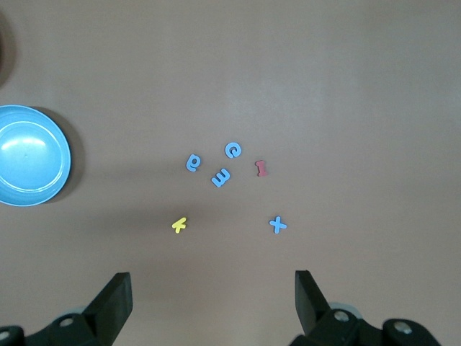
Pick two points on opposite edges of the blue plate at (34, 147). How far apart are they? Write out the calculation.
True span ≈ 18.8 cm
Opposite edges: (35, 109), (35, 205)
Span in pixels = 205 - 109 = 96 px
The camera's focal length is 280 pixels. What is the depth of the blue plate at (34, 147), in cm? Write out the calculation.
Distance from the camera = focal length * true span / span in pixels = 280 * 18.8 / 96 = 54.8 cm
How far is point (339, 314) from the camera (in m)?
0.104
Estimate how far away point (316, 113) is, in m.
0.569
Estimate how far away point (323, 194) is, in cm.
59.4
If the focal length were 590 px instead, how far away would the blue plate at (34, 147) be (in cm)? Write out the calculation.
Distance from the camera = focal length * true span / span in pixels = 590 * 18.8 / 96 = 115.5 cm
